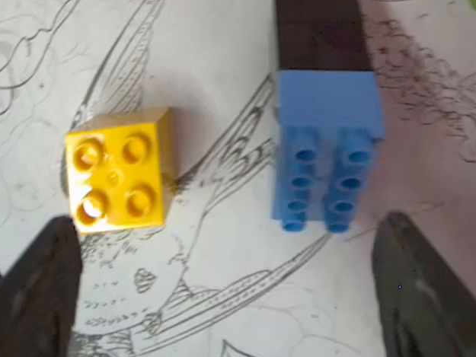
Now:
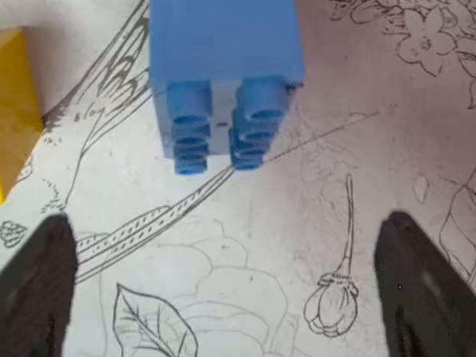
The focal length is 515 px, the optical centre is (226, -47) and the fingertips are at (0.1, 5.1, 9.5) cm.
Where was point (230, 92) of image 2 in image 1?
[332, 138]
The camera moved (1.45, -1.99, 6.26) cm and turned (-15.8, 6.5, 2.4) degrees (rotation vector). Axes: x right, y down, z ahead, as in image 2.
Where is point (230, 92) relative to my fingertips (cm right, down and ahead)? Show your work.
In image 1: (332, 138)
Lens distortion: small
Corrected for the turn = (332, 138) rotated by (15.8, -6.5, -2.4) degrees = (272, -16)
Parallax in y = -16 - 92 = -108 px
Pixels from centre = -16 - (-47) = 31 px
Depth = (focal length · move down - pixels from centre · move ahead) / parallax = (515 · (-1.99) - 31 · 6.26) / (-108) = (-1024.85 - 194.06) / (-108) = -1218.91 / (-108) = 11.3 cm
Right of the camera ≈ 0.1 cm
Down from the camera ≈ 2.8 cm
Offset = (right, down, depth) - fingertips = (0.1, 2.8, 11.3) - (0.1, 5.1, 9.5) = (0.0, -2.3, 1.8) cm
Between the fingers? no
